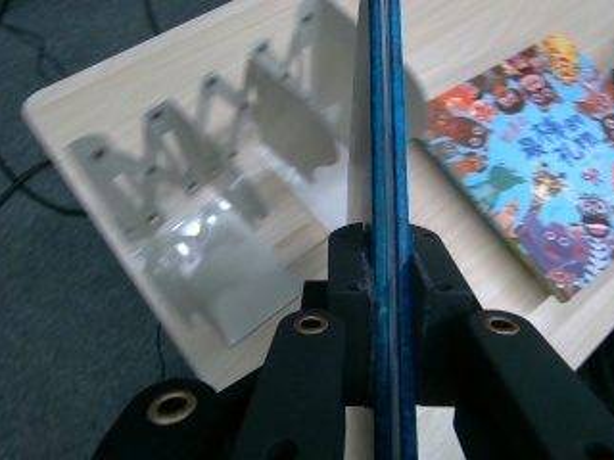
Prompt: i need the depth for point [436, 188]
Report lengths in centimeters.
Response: 46.5 centimeters or so.

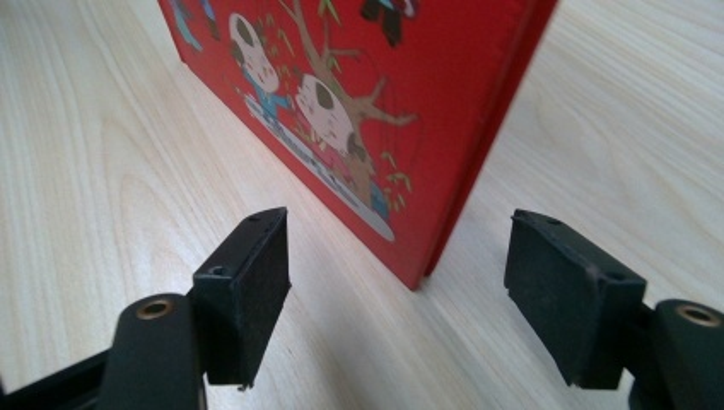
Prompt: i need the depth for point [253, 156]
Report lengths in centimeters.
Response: 16.6 centimeters or so.

